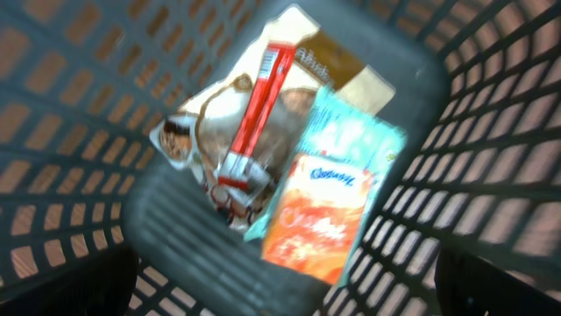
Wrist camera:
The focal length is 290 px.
(1) How far does the teal packet sit from the gripper fingertips?
A: 61 mm
B: 87 mm
C: 125 mm
D: 181 mm
Solution: C: 125 mm
